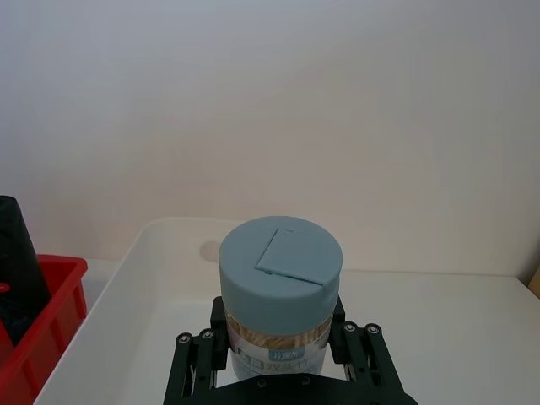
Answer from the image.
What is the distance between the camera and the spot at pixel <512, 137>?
Somewhere near 41.9 cm.
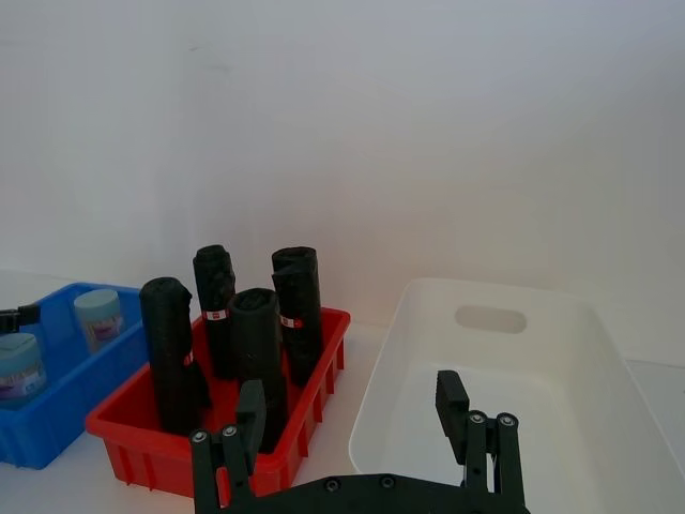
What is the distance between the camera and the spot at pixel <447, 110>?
Somewhere near 48.7 cm.
